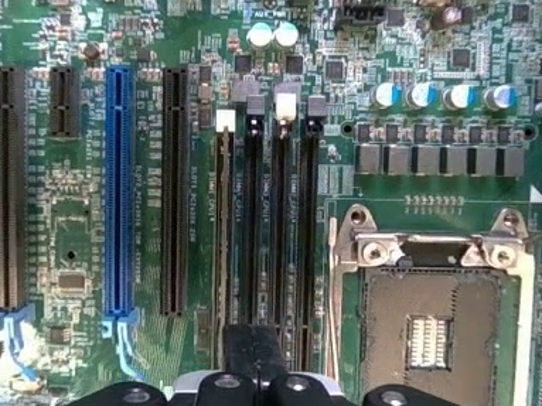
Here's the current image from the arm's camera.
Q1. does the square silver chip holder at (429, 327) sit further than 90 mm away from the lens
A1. yes

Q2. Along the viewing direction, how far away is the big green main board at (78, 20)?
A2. 194 mm

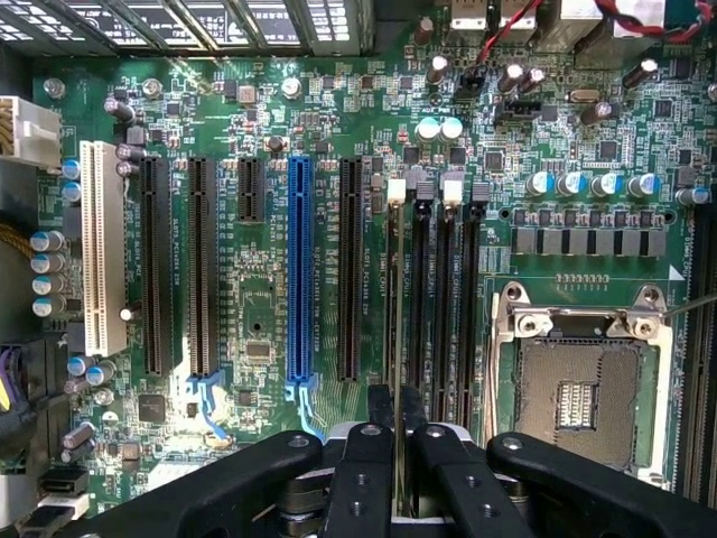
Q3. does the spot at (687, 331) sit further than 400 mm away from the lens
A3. no

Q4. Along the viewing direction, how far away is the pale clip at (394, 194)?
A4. 161 mm

